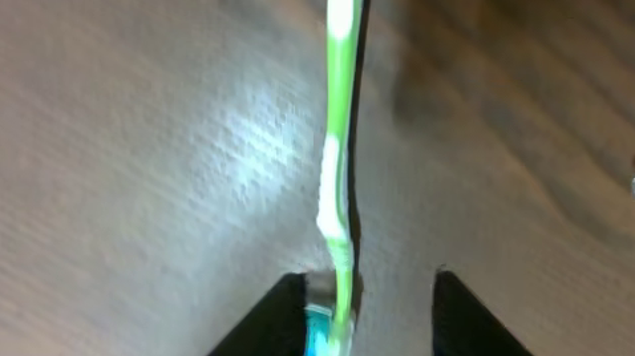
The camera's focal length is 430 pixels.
> How far past the fingertips, in the pointing direction, is the green toothbrush seen at x=346, y=60?
2.4 inches
> Does the direction the gripper faces take it within 0.7 inches of the green toothbrush seen at x=346, y=60?
No
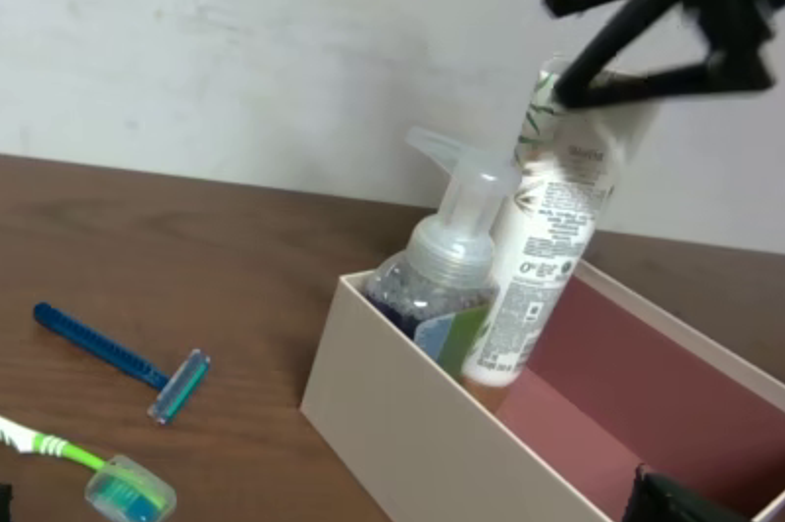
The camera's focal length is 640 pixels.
> How far past the fingertips, in the pointing direction, is the container seen at x=460, y=442?
5.8 inches
